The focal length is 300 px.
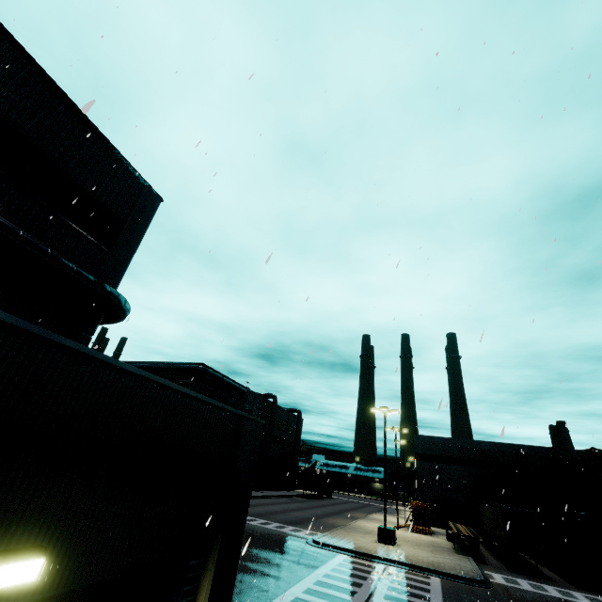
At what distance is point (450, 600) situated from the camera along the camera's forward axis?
13969mm

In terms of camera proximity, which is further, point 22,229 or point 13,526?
point 22,229

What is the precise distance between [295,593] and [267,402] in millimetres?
46673

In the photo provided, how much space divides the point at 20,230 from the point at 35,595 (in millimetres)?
9587

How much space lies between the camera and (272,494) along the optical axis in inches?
1959

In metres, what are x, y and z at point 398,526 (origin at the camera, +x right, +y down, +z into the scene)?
(10.14, 23.46, 31.34)

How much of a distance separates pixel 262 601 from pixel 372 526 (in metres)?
25.7

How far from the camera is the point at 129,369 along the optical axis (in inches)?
161

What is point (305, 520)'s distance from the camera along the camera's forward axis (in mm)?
30250

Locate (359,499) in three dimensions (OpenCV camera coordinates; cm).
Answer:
(1438, 4866, 7362)

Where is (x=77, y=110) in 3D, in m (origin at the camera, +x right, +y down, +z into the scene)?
(-8.64, -7.37, 11.64)

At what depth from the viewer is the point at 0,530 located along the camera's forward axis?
2.97 m

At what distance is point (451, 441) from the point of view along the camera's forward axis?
4256cm

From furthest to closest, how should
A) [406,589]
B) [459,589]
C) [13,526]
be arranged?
[459,589]
[406,589]
[13,526]

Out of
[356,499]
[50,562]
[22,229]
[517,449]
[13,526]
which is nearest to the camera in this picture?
[13,526]

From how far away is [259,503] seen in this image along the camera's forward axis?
37.7 m

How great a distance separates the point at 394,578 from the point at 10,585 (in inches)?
766

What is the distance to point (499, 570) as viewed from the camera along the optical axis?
21.6 metres

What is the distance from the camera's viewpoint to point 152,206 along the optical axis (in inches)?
578

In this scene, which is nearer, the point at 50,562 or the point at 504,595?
the point at 50,562

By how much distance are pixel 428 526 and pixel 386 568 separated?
1958cm

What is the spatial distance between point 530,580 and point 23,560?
1163 inches

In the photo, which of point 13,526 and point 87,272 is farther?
point 87,272
